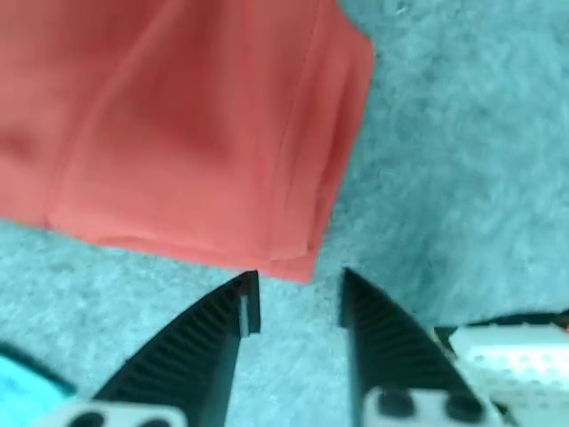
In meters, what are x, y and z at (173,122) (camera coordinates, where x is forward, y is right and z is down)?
(0.155, -0.042, -0.036)

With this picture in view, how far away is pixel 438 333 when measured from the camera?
0.202m

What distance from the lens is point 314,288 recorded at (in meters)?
0.192

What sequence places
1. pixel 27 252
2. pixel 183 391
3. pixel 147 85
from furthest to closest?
pixel 27 252 > pixel 147 85 > pixel 183 391

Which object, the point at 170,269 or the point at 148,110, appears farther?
the point at 170,269

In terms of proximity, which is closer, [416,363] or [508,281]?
[416,363]

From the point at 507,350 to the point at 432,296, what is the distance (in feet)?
0.134

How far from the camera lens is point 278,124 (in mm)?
157

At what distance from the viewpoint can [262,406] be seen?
0.220 m

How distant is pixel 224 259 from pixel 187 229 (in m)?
0.022

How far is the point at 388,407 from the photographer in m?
0.074

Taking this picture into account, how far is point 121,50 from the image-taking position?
0.482 ft

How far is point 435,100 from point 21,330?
0.217 meters

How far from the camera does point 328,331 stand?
20.2 cm

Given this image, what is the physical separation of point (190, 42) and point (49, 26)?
0.164 ft

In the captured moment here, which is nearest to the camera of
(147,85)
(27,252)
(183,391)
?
(183,391)

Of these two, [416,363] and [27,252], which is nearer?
[416,363]

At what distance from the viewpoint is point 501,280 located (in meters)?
0.191

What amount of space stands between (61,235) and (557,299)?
23.4cm

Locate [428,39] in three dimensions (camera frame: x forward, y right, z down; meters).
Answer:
(0.150, 0.054, -0.065)

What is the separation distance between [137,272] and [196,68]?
9.6cm

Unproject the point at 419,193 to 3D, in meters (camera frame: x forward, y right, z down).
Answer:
(0.174, 0.059, -0.009)

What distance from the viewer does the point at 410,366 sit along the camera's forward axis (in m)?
0.087
